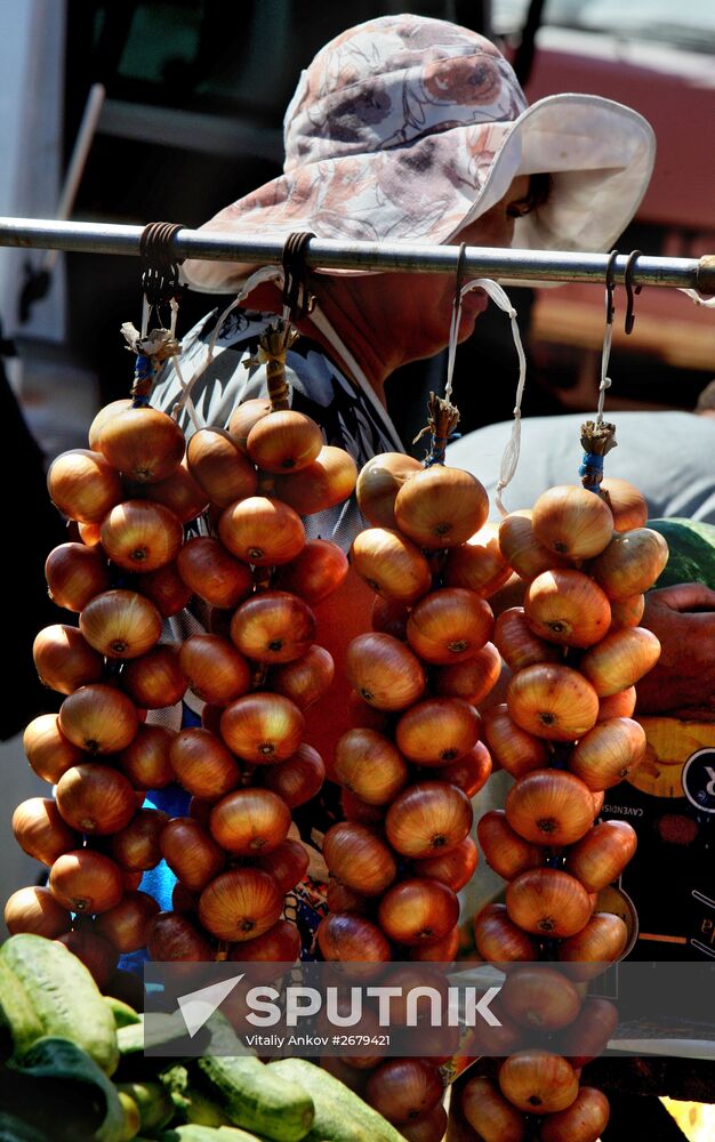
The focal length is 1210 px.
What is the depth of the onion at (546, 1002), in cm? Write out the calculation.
Edges: (501, 998), (581, 998)
True size ≈ 8.3 cm
Size in the image = 581 - 501 = 80 px
Depth = focal length · true size / size in the image = 1210 · 8.3 / 80 = 125.5 cm
